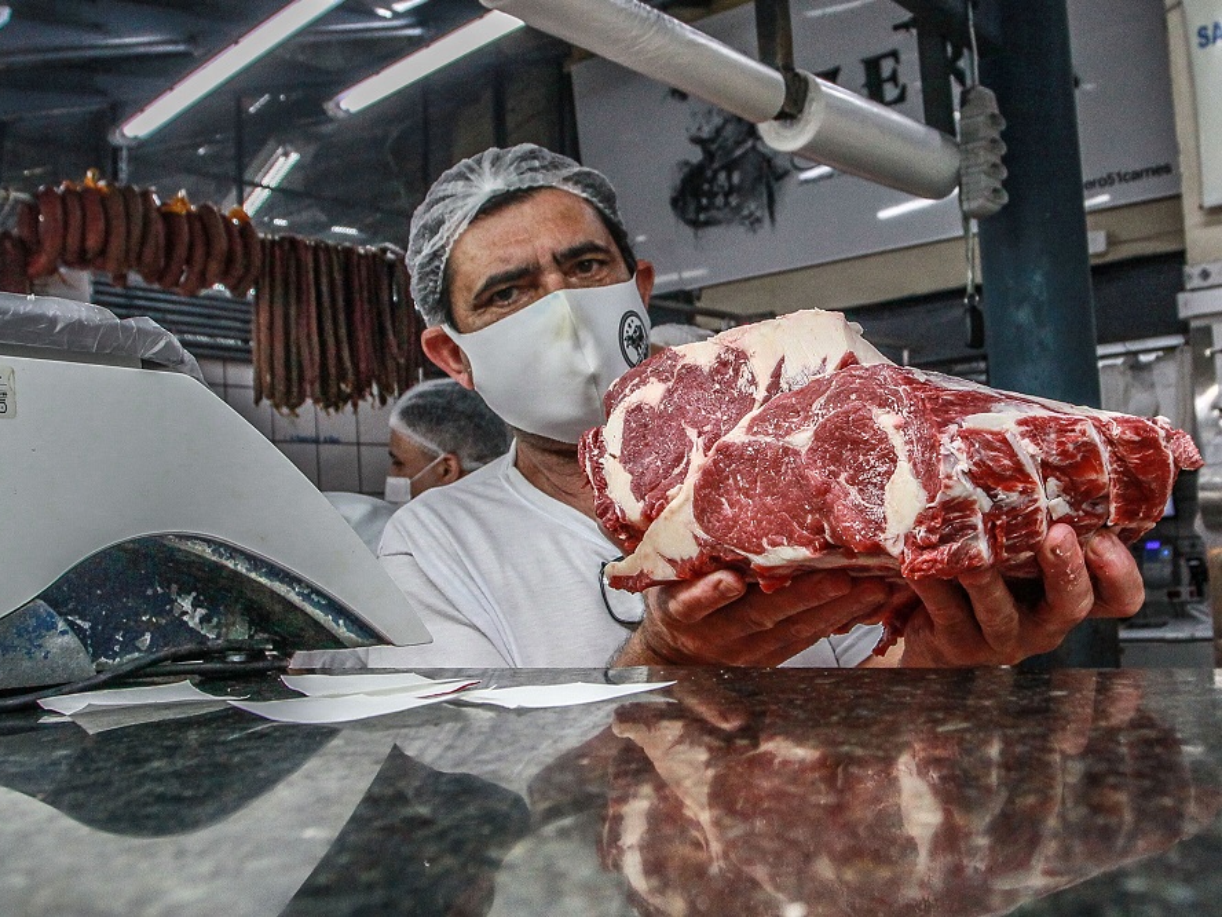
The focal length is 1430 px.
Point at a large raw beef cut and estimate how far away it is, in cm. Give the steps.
Location: (856, 466)
Edge pixels: (581, 449), (1197, 466)
Span in pixels = √((1197 − 581)² + (466 − 449)²) = 616 px
True span ≈ 39.1 cm
Distance = focal length × true span ÷ span in pixels = 1430 × 39.1 ÷ 616 = 90.8 cm
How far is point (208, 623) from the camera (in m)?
0.922
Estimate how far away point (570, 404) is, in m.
1.254
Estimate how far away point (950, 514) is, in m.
0.854
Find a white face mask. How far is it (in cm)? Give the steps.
Location: (559, 358)
Edge pixels: (483, 397), (647, 313)
Span in pixels = √((647 − 483)² + (397 − 313)²) = 184 px
True span ≈ 16.2 cm
Distance = focal length × true span ÷ span in pixels = 1430 × 16.2 ÷ 184 = 125.9 cm
